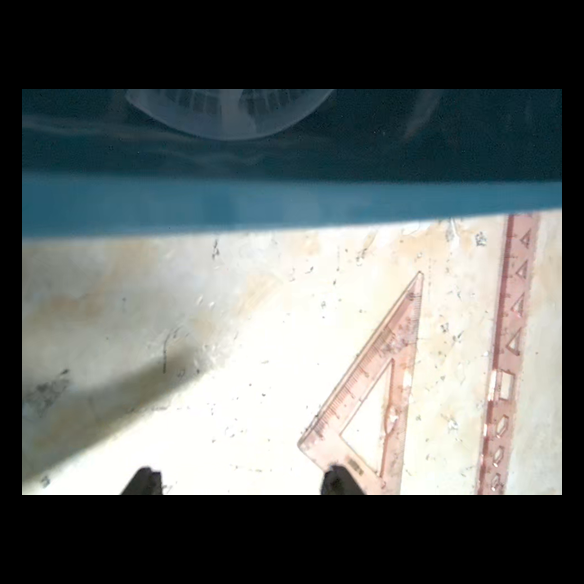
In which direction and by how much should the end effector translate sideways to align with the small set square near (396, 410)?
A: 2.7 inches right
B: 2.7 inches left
A

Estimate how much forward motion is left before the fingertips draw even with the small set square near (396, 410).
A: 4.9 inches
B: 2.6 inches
B

